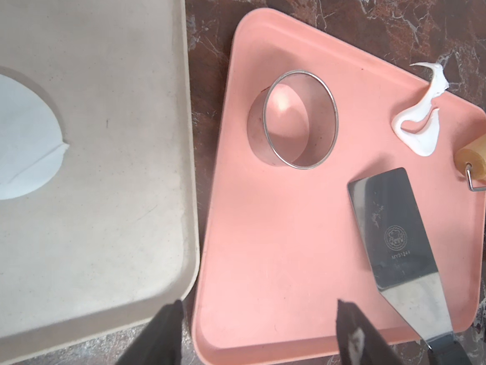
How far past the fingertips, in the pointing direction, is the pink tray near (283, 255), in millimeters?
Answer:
approx. 121 mm
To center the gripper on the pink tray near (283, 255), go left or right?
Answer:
right
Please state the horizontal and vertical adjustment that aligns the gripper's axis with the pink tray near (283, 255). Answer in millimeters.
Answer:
right 23 mm; down 93 mm
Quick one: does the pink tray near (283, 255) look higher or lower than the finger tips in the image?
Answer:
higher
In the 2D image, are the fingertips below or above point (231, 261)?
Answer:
below
